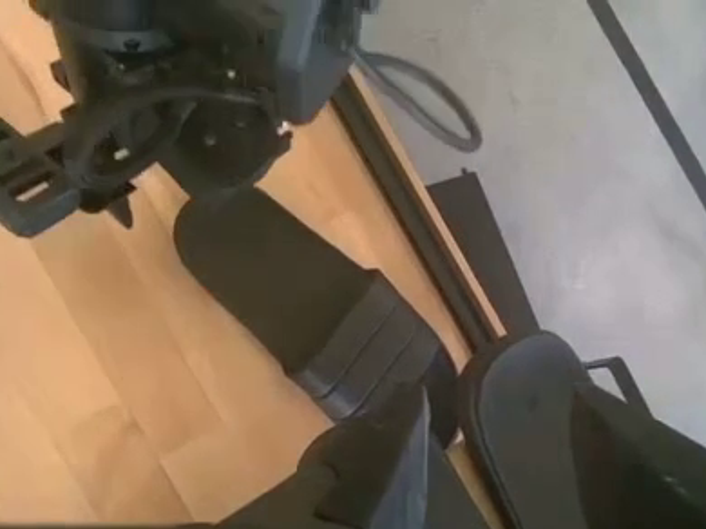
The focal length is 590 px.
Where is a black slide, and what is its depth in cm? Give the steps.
Position in the image: (352, 343)
Edge pixels: (279, 360), (373, 271)
Span in pixels = √((373 − 279)² + (360 − 271)²) = 129 px
Real span ≈ 9.3 cm
Depth = focal length × real span / span in pixels = 590 × 9.3 / 129 = 42.5 cm
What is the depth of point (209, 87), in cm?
26.6
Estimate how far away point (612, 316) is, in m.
1.571
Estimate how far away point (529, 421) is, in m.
0.303
